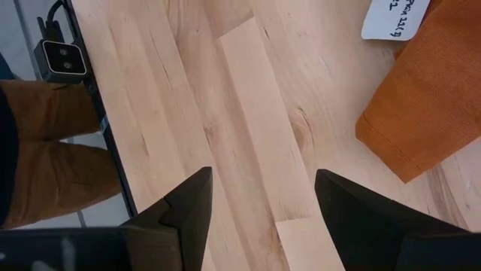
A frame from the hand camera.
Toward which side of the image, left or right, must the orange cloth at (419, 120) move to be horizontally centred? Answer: Left
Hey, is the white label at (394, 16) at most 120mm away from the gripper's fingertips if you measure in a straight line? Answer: No
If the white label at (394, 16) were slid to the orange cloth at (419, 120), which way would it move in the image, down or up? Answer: Down
